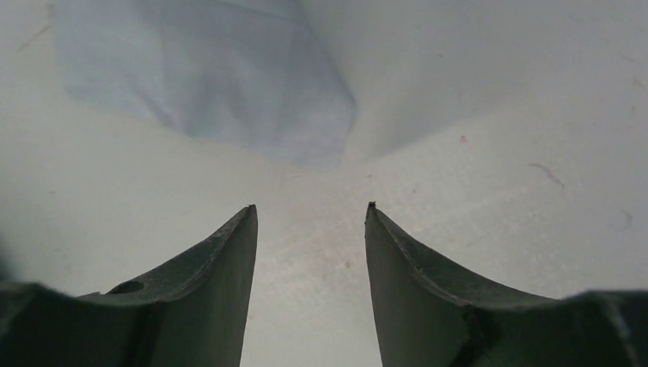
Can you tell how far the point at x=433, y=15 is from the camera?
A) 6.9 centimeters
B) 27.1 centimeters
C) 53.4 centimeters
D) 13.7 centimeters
D
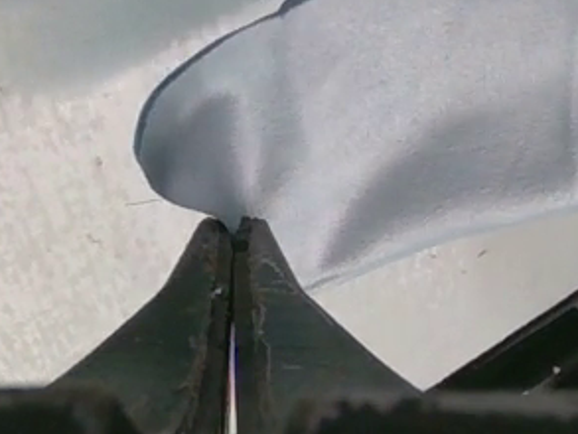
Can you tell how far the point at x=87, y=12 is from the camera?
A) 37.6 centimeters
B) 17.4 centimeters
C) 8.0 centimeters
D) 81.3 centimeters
B
